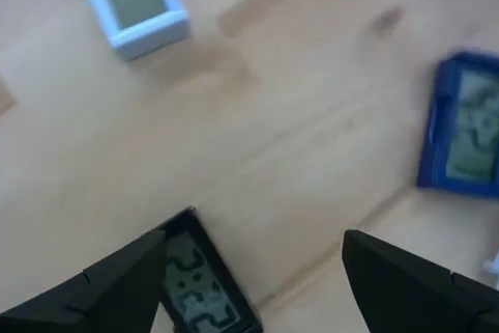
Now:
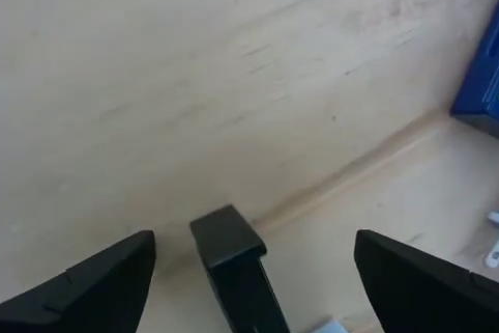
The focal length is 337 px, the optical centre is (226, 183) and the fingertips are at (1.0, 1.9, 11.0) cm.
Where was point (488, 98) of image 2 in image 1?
[435, 175]
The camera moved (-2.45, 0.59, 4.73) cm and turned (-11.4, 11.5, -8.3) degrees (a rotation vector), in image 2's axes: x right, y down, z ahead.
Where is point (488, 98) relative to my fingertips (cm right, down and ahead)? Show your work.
In image 1: (435, 175)
Lens distortion: small
With the camera's turn undone = (435, 175) rotated by (11.4, -11.5, 8.3) degrees = (357, 134)
Disparity in x = 357 - 488 = -131 px
Pixels from centre = 357 - 226 = 131 px
Depth = (focal length · move right - pixels from centre · move ahead) / disparity = (337 · (-2.45) - 131 · 4.73) / (-131) = (-825.65 - 619.63) / (-131) = -1445.28 / (-131) = 11.0 cm
Right of the camera = (x - centre x) · depth / focal length = (488 - 226) · 11.0 / 337 = 8.6 cm
Down from the camera = (y - centre y) · depth / focal length = (98 - 183) · 11.0 / 337 = -2.8 cm
From the fingertips = (right, down, depth) - fingertips = (8.6, -2.8, 11.0) - (1.0, 1.9, 11.0) = (7.6, -4.7, 0.0) cm
Between the fingers? no
